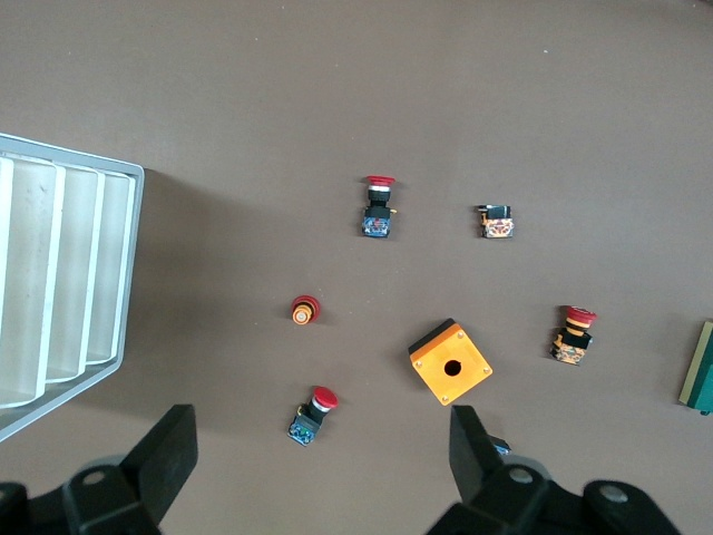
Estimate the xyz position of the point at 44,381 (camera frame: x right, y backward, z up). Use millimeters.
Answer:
(-342, -464, -118)

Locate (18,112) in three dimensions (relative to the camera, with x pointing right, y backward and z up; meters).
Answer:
(-0.455, -0.571, 0.214)

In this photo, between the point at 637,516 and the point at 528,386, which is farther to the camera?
the point at 528,386

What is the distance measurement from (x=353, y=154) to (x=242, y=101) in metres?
0.162

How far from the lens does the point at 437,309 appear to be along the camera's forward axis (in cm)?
60.2

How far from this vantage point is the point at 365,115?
1.865ft

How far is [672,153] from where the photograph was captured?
0.572 meters

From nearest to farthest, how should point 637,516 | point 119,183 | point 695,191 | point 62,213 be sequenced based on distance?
point 637,516 < point 62,213 < point 119,183 < point 695,191

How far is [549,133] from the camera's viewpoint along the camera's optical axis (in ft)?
1.869

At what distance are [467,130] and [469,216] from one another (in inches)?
4.45

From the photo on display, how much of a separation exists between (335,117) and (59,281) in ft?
1.247

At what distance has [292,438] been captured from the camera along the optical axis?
0.599m

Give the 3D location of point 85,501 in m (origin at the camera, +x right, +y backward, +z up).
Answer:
(-0.063, -0.098, -0.052)

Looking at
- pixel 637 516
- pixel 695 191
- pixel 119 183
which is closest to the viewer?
pixel 637 516

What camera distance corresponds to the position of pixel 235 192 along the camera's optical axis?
583mm

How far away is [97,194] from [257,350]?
0.282 m

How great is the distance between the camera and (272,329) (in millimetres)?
608

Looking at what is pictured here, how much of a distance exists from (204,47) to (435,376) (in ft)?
1.704

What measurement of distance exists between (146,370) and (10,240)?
0.275 metres

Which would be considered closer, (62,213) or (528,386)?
(62,213)

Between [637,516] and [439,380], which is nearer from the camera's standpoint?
[637,516]

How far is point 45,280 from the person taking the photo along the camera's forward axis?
0.445 m

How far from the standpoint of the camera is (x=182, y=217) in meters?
0.588
